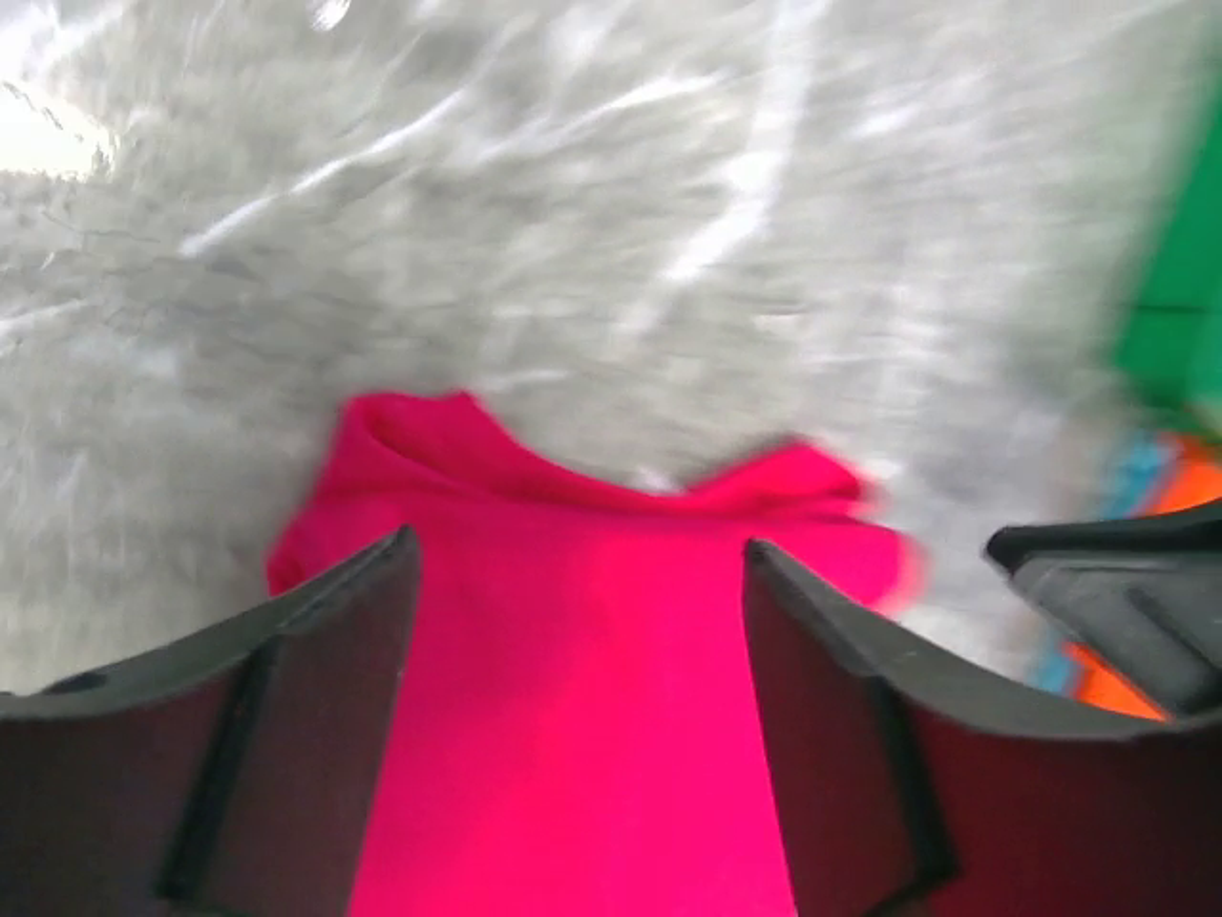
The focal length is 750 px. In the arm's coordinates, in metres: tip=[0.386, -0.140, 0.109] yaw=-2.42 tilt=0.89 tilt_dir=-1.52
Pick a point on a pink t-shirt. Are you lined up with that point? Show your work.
Pink t-shirt: at (575, 768)
Spot straight below the gripper: (416, 472)
Error right in the picture: about 0.051 m
Error up in the picture: about -0.113 m
Picture right, in the arm's axes = (cos(yaw), sin(yaw)) = (cos(-2.42), sin(-2.42)) = (-0.751, -0.661)
Picture up, in the arm's axes = (-sin(yaw), cos(yaw)) = (0.661, -0.751)
Move = error right * picture right + error up * picture up = 0.051 * (-0.751, -0.661) + (-0.113) * (0.661, -0.751) = (-0.113, 0.051) m
Goal = tip + move = (0.386, -0.140) + (-0.113, 0.051) = (0.273, -0.089) m
Distance to move = sqrt((-0.113)^2 + 0.051^2) = 0.124 m
Lined up (within 0.02 m)? 0.124 >= 0.02, so no
